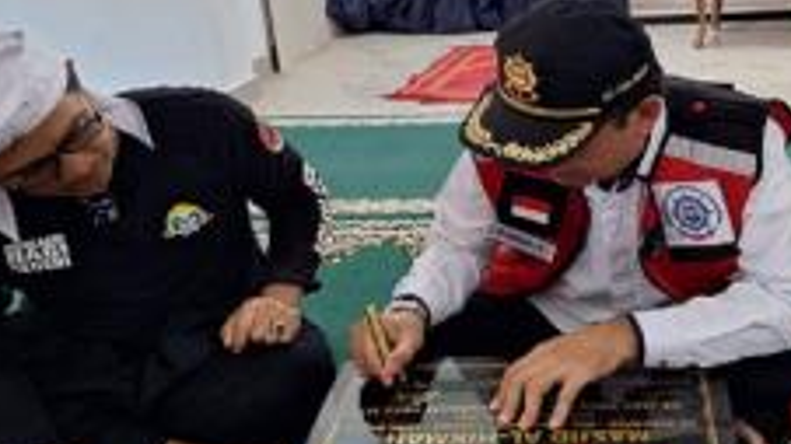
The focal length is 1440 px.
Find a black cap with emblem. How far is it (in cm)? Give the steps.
Pixel: (561, 78)
Edge pixels: (470, 148), (631, 19)
Apparent size = √((631 - 470)² + (148 - 19)²) = 206 px
Actual size ≈ 25.5 cm
Depth = focal length × actual size / apparent size = 1440 × 25.5 / 206 = 178.3 cm
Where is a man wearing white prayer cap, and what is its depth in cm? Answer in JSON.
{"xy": [92, 305], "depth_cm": 216.4}
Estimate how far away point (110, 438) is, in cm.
214.1
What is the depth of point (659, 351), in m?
1.94
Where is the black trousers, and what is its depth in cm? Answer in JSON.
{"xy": [92, 428], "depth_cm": 213.5}
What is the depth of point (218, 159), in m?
2.20
